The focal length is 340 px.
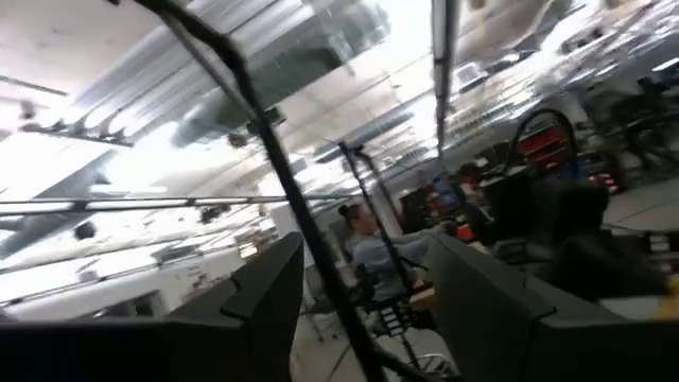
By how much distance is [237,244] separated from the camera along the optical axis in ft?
16.419

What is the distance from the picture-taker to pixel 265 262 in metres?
0.081

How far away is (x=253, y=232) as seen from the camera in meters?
5.033

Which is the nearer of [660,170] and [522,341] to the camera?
[522,341]

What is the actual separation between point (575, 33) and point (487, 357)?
231.28 inches

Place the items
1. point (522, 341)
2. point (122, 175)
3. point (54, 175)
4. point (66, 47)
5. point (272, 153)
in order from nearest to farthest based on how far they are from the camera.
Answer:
point (522, 341), point (272, 153), point (66, 47), point (54, 175), point (122, 175)

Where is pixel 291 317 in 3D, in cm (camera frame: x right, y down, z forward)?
(-1.2, 3.3, 8.8)

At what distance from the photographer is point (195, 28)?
0.739 meters

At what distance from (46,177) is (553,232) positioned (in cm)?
330.8

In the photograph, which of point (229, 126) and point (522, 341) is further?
point (229, 126)

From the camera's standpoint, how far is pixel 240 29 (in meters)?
2.030

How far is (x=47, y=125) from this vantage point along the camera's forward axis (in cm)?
213.8

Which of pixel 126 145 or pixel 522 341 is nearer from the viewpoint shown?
pixel 522 341

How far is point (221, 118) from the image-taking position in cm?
292.0

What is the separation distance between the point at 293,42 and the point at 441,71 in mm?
1448

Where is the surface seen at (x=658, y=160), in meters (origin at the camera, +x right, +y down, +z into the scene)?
(4.295, -0.367, 4.594)

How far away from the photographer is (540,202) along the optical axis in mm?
399

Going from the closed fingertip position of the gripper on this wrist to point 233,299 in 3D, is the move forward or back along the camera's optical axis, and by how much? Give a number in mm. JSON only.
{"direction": "back", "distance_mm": 45}

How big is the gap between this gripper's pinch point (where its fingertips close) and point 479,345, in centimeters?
4.2

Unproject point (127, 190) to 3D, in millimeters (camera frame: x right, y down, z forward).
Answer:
(-2035, 22, 3324)

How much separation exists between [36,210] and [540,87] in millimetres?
5636

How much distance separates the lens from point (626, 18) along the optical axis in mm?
4479

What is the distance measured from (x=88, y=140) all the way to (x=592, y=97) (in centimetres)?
591.6

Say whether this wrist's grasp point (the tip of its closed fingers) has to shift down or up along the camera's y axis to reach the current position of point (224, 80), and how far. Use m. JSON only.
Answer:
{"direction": "up", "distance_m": 0.258}

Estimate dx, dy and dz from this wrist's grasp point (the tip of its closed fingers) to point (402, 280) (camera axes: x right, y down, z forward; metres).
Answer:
(0.390, 0.554, 2.029)

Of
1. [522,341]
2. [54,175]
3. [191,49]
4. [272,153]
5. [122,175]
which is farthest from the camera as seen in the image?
[122,175]

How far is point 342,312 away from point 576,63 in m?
5.422
